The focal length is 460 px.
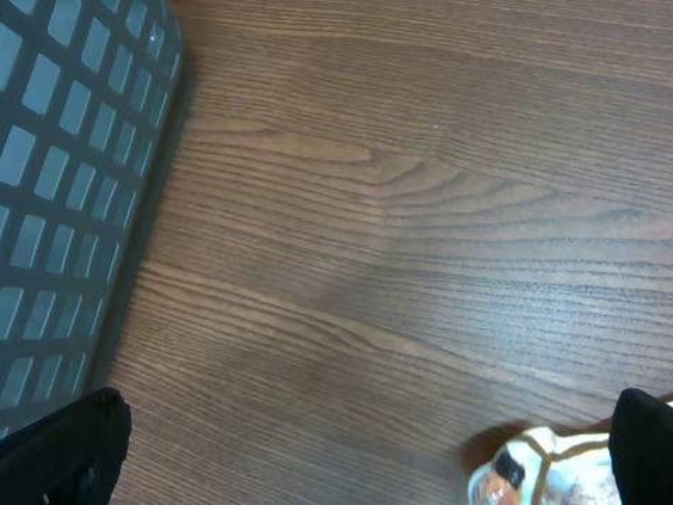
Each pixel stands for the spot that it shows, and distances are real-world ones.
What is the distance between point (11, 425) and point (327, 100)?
0.28 m

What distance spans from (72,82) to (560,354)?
32.0cm

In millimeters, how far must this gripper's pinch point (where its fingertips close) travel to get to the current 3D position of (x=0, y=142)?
206

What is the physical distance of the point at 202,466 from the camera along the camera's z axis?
317 mm

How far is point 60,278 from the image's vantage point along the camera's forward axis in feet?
0.86

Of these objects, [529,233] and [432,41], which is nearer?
[529,233]

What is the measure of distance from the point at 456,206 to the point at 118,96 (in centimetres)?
22.4

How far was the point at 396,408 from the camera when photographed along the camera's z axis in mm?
298

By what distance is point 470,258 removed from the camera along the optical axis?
12.06 inches

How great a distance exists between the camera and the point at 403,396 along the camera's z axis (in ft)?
0.98

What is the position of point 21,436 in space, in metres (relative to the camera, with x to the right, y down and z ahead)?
(-0.049, 0.029, 0.073)

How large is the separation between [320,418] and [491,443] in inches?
4.41

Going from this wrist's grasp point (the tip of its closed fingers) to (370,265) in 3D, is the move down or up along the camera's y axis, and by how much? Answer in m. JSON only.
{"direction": "up", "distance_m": 0.025}

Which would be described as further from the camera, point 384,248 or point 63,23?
point 384,248

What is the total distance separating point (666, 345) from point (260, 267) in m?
0.27

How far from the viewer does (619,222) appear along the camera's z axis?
0.29 m

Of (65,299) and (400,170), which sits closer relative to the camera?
(65,299)

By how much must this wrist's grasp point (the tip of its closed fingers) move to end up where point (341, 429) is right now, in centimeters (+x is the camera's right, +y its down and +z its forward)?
(-0.1, 8.4, 20.7)

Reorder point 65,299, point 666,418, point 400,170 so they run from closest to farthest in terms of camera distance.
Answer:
point 666,418 < point 65,299 < point 400,170

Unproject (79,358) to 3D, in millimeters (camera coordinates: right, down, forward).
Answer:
(-161, 66, 293)

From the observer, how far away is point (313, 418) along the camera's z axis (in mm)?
308

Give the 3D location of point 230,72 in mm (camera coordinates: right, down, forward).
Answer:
(-85, -146, 374)

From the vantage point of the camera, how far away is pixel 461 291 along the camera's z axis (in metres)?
0.30

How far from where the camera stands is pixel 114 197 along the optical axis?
29.2cm

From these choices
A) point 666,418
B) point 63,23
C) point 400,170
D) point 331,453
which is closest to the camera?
point 666,418

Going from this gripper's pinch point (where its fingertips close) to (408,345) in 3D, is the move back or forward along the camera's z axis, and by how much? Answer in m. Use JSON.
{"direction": "forward", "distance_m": 0.209}

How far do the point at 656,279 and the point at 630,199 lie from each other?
2.17 inches
